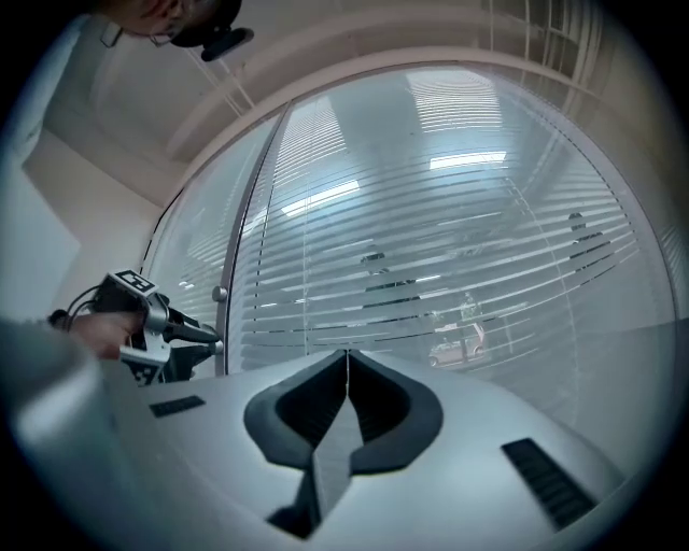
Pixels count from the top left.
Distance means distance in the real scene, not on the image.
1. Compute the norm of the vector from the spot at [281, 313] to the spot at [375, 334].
14.8 cm
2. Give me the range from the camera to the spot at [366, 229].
23.4 cm
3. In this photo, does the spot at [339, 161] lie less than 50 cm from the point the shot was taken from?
Yes
